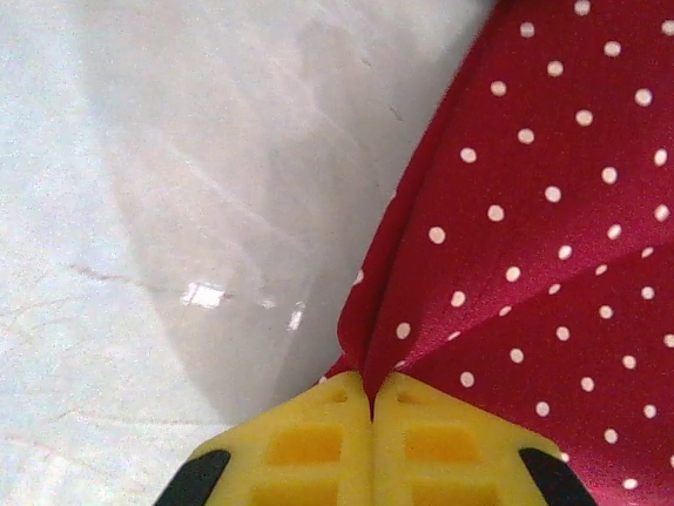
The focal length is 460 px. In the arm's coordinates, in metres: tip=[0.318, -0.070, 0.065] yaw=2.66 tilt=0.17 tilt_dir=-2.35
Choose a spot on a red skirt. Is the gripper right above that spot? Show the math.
Red skirt: at (587, 237)
Going straight down, the gripper lands at: (367, 345)
Error right in the image ≈ 0.061 m
Error up in the image ≈ 0.022 m
Image right, in the arm's axes = (cos(yaw), sin(yaw)) = (cos(2.66), sin(2.66)) = (-0.886, 0.463)
Image up, in the arm's axes = (-sin(yaw), cos(yaw)) = (-0.463, -0.886)
Move = error right * image right + error up * image up = 0.061 * (-0.886, 0.463) + 0.022 * (-0.463, -0.886) = (-0.064, 0.009) m
Target = tip + move = (0.318, -0.070) + (-0.064, 0.009) = (0.254, -0.061) m
Distance to move = sqrt((-0.064)^2 + 0.009^2) = 0.065 m
Lined up (within 0.02 m)? 0.065 >= 0.02, so no
